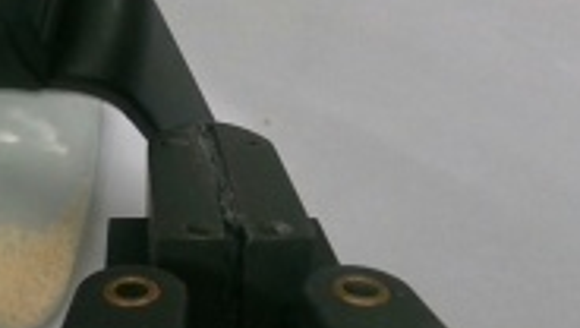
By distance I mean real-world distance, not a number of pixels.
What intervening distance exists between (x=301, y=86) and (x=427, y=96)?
29mm

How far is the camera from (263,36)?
0.579 feet

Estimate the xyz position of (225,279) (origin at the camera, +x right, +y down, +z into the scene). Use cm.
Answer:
(-0.8, 1.3, 7.9)

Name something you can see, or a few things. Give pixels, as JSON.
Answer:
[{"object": "black strap", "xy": [115, 39]}]

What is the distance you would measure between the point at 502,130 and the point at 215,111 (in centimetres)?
6.4

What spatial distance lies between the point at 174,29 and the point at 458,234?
8.6 centimetres

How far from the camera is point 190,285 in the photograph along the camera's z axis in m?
0.08

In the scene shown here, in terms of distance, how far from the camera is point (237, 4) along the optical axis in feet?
0.59

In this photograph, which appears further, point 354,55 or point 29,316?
point 354,55

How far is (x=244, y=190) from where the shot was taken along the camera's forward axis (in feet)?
0.29

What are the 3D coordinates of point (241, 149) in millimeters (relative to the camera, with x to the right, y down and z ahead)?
(-7, -2, 99)

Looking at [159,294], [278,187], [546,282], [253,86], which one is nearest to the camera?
[159,294]

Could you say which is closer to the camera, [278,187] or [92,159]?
[278,187]

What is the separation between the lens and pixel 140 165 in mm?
162

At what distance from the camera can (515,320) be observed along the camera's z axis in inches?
5.66

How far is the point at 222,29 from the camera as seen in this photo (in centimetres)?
17.8

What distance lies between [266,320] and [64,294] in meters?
0.09

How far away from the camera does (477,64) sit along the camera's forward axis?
6.66 inches
